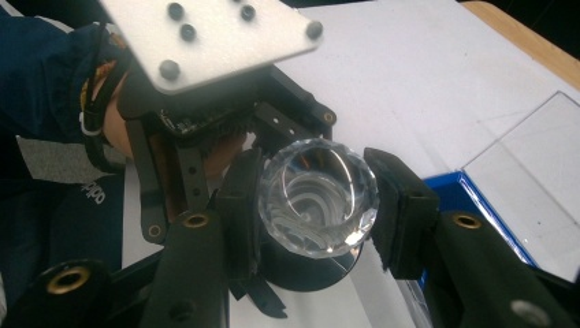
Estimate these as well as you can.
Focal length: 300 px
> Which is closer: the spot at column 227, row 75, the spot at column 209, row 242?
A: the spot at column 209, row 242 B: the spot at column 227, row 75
A
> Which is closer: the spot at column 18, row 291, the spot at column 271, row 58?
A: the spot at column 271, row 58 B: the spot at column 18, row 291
A
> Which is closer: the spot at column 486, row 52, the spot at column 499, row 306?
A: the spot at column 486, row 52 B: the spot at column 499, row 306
B
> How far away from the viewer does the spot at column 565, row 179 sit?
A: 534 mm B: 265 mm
B
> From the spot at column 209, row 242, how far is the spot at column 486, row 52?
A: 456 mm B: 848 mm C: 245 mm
A
